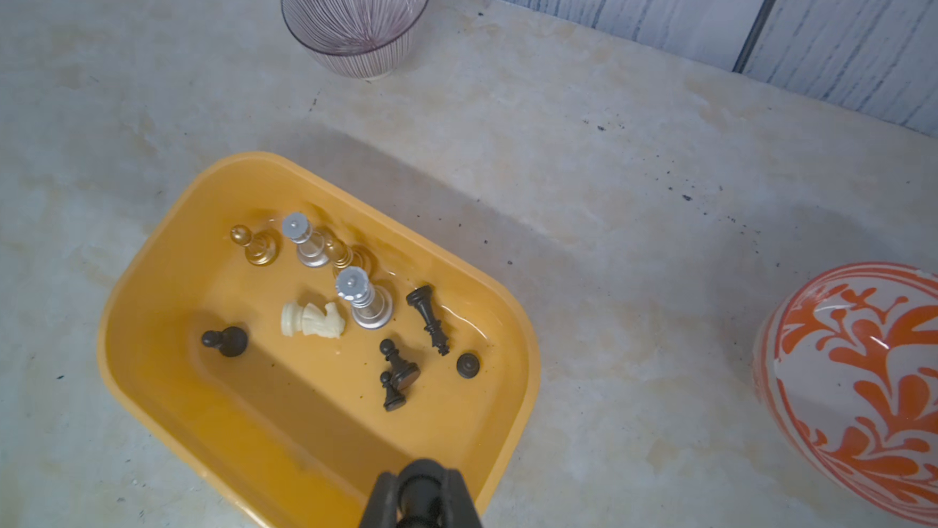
If the arm jogs its gripper a bit to the right in the camera image, does that move it toward or away from the black pawn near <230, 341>?
(A) toward
(B) away from
-> (B)
If the photo were rotated a quarter turn counterclockwise, would the orange-and-white bowl near <826, 390> end up nearer the top or bottom?
(A) top
(B) bottom
-> (A)
